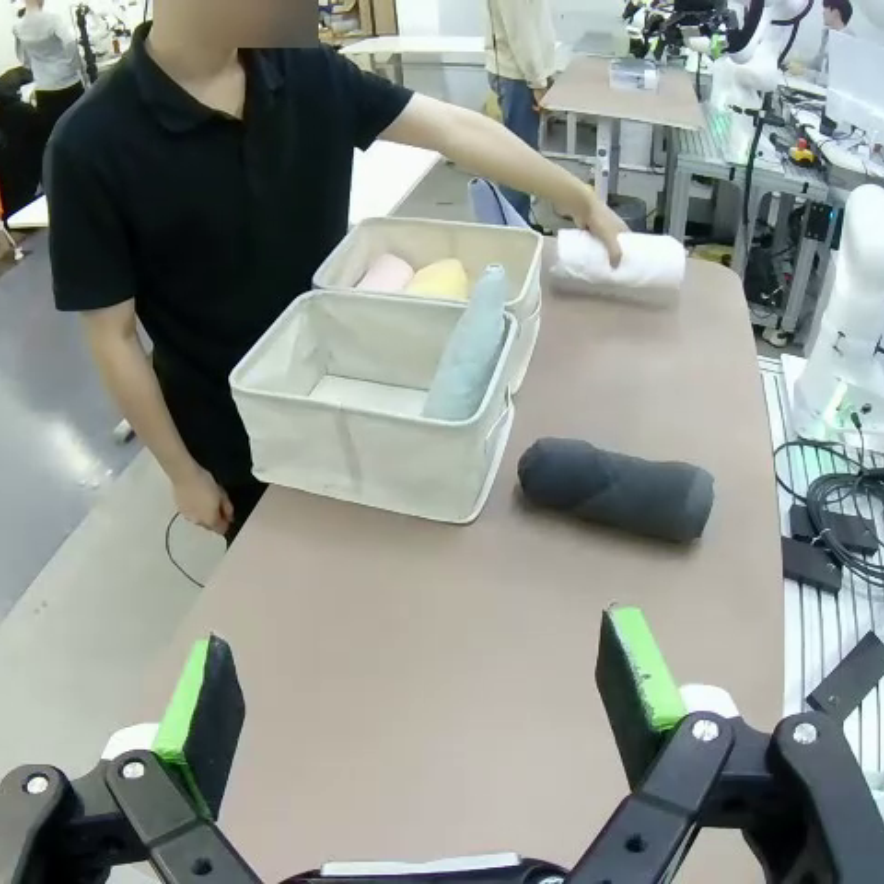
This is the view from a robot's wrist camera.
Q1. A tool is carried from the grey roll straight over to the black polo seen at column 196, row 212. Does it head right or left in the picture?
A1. left

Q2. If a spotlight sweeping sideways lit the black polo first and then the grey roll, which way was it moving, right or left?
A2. right

